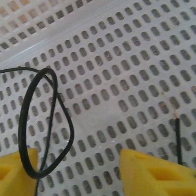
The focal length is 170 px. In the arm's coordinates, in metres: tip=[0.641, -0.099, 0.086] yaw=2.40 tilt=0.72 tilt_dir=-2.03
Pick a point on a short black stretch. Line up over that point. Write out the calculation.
Short black stretch: pixel (178, 140)
Spot straight below the gripper: (94, 148)
Offset right in the picture ≈ 0.066 m
Offset up in the picture ≈ 0.006 m
Picture right, in the arm's axes = (cos(yaw), sin(yaw)) = (cos(2.40), sin(2.40)) = (-0.737, 0.675)
Picture up, in the arm's axes = (-sin(yaw), cos(yaw)) = (-0.675, -0.737)
Move = offset right × picture right + offset up × picture up = 0.066 × (-0.737, 0.675) + 0.006 × (-0.675, -0.737) = (-0.053, 0.040) m
Goal = tip + move = (0.641, -0.099) + (-0.053, 0.040) = (0.588, -0.059) m
Length of the move = √((-0.053)² + 0.040²) = 0.066 m
Lined up before moving (within 0.02 m)? 0.066 ≥ 0.02, so no
